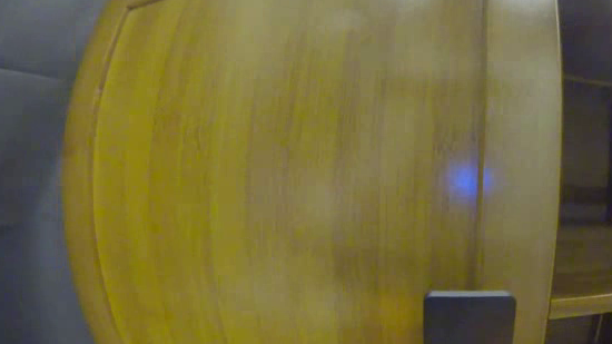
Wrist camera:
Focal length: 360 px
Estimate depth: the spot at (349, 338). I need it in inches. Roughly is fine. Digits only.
6

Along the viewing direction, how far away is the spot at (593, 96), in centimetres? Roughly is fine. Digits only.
42

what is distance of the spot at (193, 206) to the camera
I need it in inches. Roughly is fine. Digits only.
7

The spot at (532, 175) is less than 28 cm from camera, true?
yes

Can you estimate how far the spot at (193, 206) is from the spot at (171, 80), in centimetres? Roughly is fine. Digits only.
7

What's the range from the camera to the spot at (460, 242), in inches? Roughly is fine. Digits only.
5

